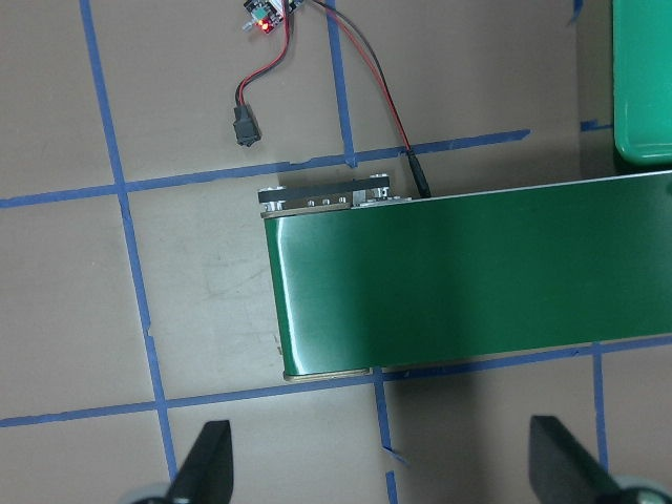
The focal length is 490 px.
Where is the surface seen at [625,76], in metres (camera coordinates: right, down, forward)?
(0.279, -0.173, 0.473)

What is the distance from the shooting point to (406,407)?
539 millimetres

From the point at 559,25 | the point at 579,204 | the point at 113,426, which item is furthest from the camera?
the point at 113,426

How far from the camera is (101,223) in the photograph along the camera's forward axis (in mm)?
509

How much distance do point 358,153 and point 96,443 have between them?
43.2 centimetres

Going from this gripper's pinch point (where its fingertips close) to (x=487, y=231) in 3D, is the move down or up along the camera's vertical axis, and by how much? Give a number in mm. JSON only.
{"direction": "up", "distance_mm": 78}

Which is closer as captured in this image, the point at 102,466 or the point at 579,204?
the point at 579,204

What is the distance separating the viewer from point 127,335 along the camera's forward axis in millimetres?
527

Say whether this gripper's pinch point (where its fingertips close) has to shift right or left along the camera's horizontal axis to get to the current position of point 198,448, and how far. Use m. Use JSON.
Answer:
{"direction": "left", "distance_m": 0.049}

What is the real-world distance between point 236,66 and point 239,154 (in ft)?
0.284

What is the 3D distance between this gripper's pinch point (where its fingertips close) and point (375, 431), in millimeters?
409

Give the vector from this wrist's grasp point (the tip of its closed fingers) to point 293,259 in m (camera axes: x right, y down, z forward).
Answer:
(-0.053, -0.052, 0.279)

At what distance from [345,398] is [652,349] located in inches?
13.39

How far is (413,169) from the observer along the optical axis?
49.8cm

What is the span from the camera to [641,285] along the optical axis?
444 millimetres

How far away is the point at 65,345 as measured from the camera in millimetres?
528

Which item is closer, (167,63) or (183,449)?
(167,63)

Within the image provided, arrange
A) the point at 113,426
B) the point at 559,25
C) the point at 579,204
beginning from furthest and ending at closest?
1. the point at 113,426
2. the point at 559,25
3. the point at 579,204

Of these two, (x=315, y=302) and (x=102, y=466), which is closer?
(x=315, y=302)

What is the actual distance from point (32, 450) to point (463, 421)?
1.593ft

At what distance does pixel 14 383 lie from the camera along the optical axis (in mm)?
534

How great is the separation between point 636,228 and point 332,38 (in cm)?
33.8

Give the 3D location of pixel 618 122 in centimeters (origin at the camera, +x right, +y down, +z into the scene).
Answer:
(27.4, -12.9, 47.4)

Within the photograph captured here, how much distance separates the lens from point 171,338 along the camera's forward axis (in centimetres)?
52.7

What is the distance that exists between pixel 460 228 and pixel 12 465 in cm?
55.8

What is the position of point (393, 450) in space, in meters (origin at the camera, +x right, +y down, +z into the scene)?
(0.061, 0.221, 0.546)

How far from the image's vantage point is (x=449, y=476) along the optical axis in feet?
1.807
